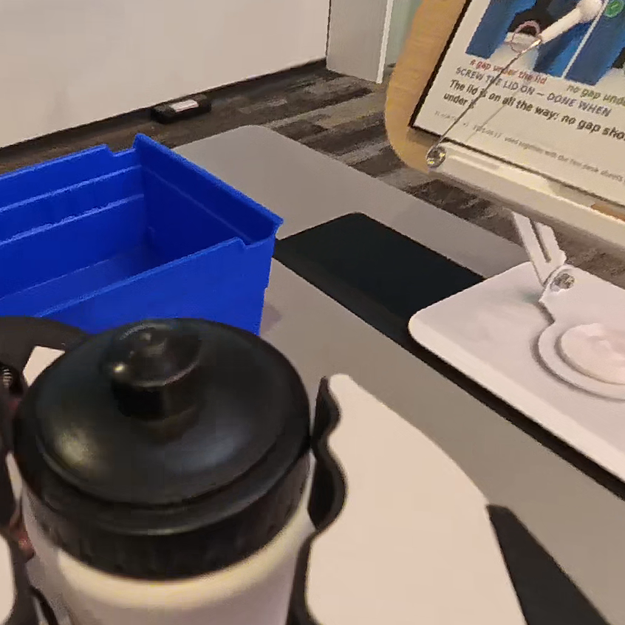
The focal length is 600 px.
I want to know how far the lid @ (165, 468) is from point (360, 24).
Best guess: 366.8 centimeters.

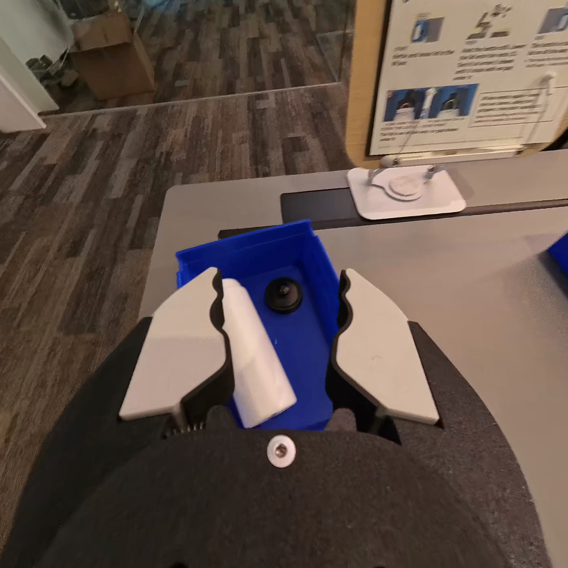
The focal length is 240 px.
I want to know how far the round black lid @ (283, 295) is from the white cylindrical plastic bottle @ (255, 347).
Best guess: 11.0 centimeters.

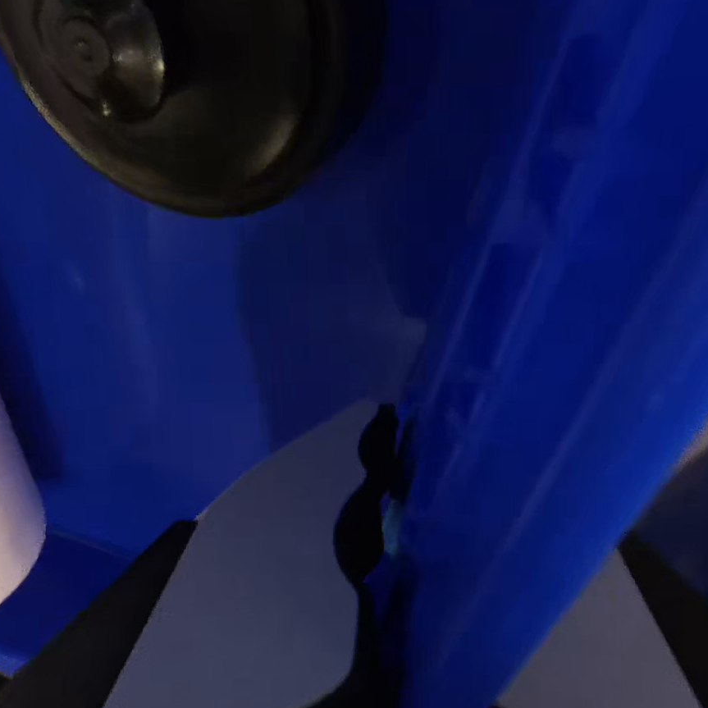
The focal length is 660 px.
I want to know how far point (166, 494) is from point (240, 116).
Best guess: 13.3 centimeters.

